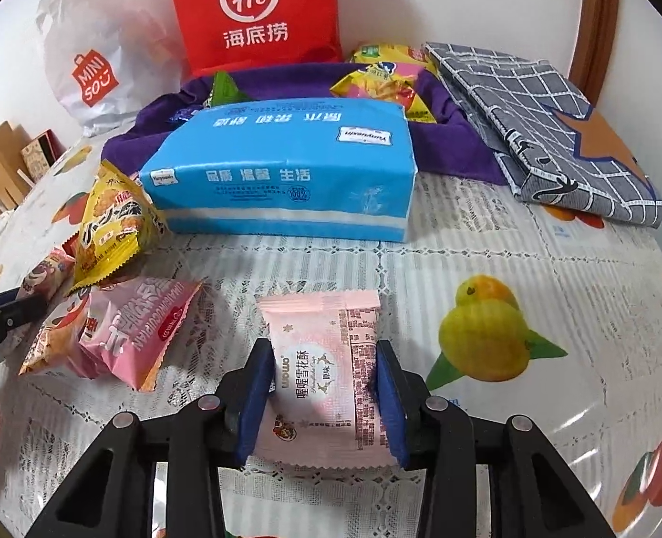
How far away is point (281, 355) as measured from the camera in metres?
0.106

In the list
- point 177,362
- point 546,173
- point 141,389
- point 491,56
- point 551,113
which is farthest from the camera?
point 491,56

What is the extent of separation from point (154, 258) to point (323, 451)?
6.12 inches

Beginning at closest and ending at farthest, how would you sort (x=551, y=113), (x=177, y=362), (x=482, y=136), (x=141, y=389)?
(x=141, y=389), (x=177, y=362), (x=482, y=136), (x=551, y=113)

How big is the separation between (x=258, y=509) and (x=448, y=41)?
594mm

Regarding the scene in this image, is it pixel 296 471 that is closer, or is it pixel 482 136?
pixel 296 471

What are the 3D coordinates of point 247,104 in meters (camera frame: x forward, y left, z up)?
(0.171, 0.056, 0.112)

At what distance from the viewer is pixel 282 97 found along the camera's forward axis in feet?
1.056

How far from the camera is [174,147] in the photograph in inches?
5.78

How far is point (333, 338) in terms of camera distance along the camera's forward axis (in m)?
0.108

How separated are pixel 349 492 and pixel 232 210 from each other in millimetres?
151

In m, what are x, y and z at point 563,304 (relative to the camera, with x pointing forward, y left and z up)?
(0.136, -0.142, -0.021)

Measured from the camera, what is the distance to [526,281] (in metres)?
0.148

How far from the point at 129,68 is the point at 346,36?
0.346 metres

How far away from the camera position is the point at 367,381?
10.0cm

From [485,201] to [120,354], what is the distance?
235mm

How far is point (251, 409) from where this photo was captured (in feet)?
0.241

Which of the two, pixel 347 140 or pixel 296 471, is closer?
pixel 296 471

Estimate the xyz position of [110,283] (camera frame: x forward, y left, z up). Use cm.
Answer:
(11.0, 10.4, -0.6)

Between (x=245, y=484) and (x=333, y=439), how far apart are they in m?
0.043

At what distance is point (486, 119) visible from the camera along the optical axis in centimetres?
21.6

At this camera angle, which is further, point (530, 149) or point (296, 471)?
point (530, 149)

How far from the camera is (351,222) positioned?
15.6cm
